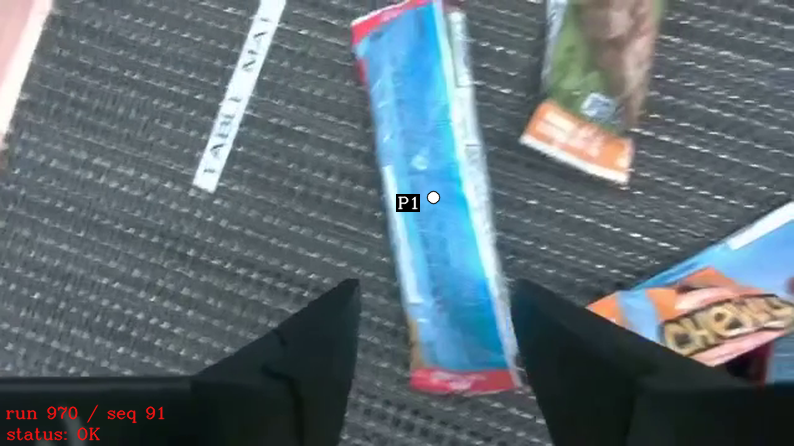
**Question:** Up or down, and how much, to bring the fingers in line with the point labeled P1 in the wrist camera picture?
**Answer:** 1.5 cm up

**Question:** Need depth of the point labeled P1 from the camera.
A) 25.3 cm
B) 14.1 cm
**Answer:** B

